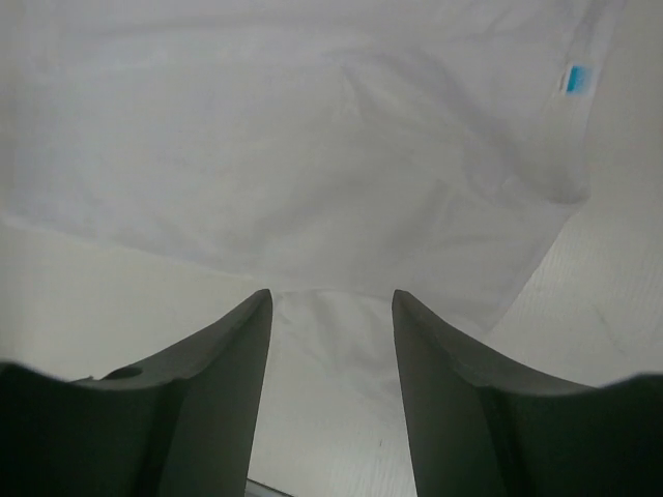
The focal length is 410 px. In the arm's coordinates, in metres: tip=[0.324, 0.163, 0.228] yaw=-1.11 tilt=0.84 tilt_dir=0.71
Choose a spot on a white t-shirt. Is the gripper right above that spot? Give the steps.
White t-shirt: pixel (291, 136)
Where the gripper would land: (397, 254)
Offset right in the image ≈ -0.098 m
Offset up in the image ≈ 0.109 m
Image right, in the arm's axes = (cos(yaw), sin(yaw)) = (cos(-1.11), sin(-1.11)) = (0.445, -0.896)
Image up, in the arm's axes = (-sin(yaw), cos(yaw)) = (0.896, 0.445)
Move = offset right · image right + offset up · image up = -0.098 · (0.445, -0.896) + 0.109 · (0.896, 0.445) = (0.054, 0.136) m
New position = tip + move = (0.324, 0.163) + (0.054, 0.136) = (0.378, 0.299) m
Length of the move = √(0.054² + 0.136²) = 0.146 m
Lined up (within 0.02 m)? 0.146 ≥ 0.02, so no
